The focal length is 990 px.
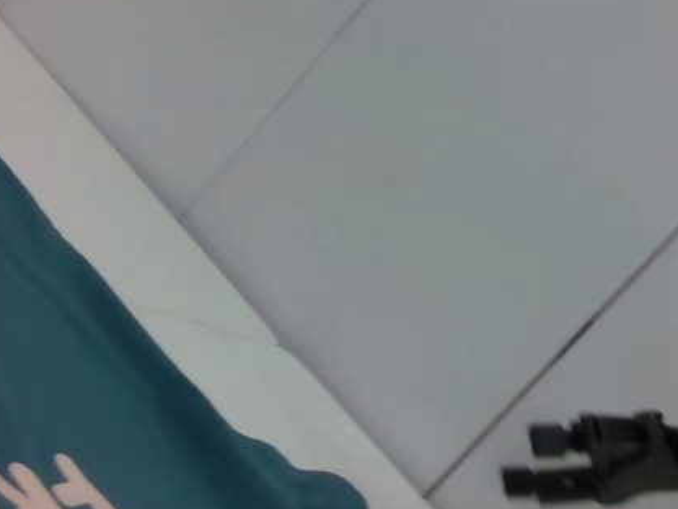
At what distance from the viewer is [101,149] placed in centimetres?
103.3

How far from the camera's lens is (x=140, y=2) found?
110.2 cm

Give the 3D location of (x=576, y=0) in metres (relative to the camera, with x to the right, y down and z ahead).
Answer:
(0.216, -0.232, 0.918)

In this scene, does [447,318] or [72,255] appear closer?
[72,255]

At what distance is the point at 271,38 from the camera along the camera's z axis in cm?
103.6

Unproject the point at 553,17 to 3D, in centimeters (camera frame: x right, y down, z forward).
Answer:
(19.7, -21.9, 92.4)

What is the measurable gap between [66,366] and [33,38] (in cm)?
71.3

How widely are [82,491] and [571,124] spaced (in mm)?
601

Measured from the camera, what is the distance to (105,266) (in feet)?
2.407

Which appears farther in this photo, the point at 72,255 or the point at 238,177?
the point at 238,177

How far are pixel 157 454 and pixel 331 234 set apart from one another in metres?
0.465

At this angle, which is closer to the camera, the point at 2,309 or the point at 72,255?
the point at 2,309

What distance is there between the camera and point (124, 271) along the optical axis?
756 mm

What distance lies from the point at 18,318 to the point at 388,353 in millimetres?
453

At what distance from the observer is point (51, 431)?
1.550 ft

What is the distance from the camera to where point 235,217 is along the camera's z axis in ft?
3.344

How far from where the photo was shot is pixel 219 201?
103.0 centimetres

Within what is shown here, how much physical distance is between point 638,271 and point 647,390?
101 millimetres

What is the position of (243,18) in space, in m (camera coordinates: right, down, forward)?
(-0.101, -0.251, 1.052)

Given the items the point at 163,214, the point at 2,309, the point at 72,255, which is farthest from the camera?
the point at 163,214

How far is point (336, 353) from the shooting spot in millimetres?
951

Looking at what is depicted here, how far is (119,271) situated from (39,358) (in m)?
0.228

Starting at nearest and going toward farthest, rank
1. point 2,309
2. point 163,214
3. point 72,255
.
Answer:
point 2,309, point 72,255, point 163,214
